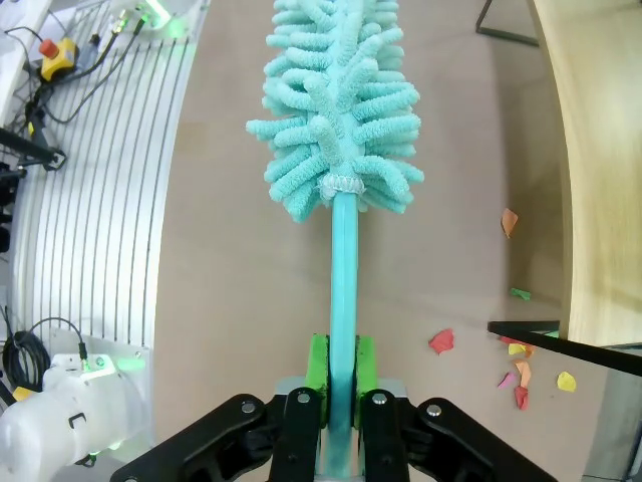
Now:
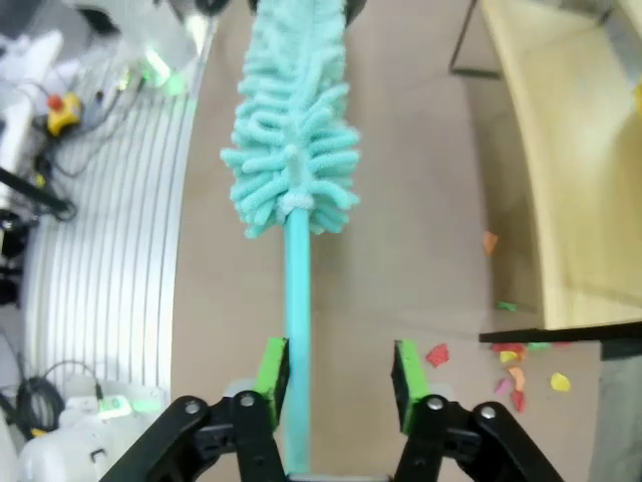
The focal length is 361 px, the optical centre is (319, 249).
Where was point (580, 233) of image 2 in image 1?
[616, 232]
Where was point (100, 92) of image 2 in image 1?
[96, 35]
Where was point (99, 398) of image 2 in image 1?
[83, 357]
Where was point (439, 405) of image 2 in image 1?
on the gripper
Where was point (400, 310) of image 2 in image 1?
[404, 289]
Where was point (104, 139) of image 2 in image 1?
[98, 83]
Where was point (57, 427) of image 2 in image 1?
[41, 387]
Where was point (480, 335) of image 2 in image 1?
[490, 324]
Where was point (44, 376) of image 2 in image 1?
[31, 330]
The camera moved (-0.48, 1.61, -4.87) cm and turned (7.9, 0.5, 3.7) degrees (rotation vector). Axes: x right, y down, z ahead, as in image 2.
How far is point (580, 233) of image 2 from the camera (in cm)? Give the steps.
In image 1: (616, 232)
Lens distortion: too large to triangulate
Depth ≈ 27.0 cm
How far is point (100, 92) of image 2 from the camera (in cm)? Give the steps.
In image 1: (96, 35)
Lens distortion: too large to triangulate
Depth ≈ 71.0 cm
